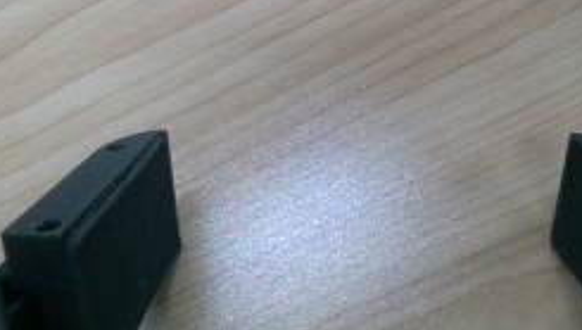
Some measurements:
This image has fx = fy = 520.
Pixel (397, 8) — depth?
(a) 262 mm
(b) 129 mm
(b) 129 mm
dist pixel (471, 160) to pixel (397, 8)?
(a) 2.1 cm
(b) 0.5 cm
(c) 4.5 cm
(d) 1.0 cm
(c) 4.5 cm
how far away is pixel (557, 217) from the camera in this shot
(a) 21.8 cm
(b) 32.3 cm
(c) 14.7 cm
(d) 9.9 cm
(d) 9.9 cm
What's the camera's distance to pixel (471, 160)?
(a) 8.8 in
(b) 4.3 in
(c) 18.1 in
(b) 4.3 in
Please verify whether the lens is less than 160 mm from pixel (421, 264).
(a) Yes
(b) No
(a) Yes
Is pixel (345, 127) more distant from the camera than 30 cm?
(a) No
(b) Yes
(a) No
